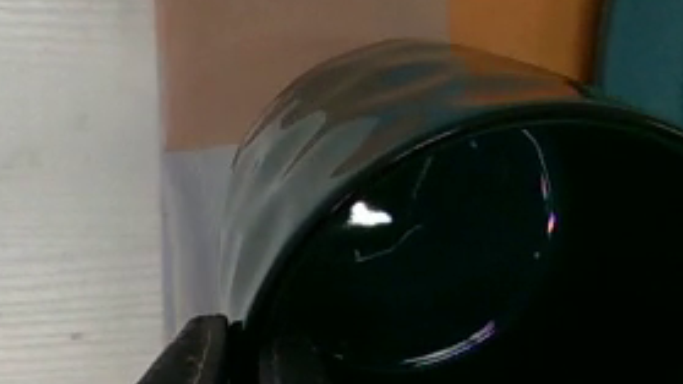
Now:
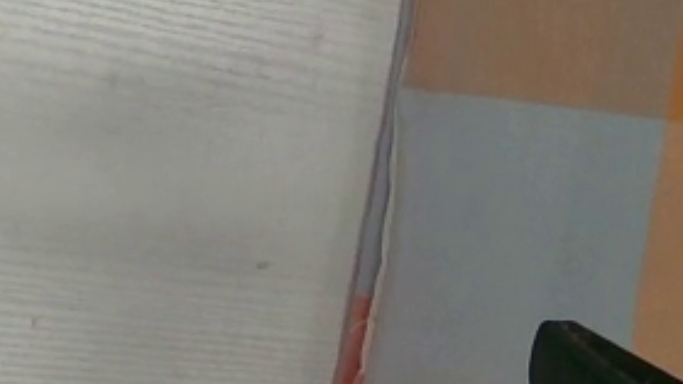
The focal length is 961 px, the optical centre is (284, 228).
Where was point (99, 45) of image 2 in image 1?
out of view
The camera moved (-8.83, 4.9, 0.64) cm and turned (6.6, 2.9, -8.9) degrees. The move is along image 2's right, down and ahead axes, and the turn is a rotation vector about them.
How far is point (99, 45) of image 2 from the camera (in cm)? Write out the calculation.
In image 1: out of view, so can't triangulate
Estimated depth ~ 29.4 cm
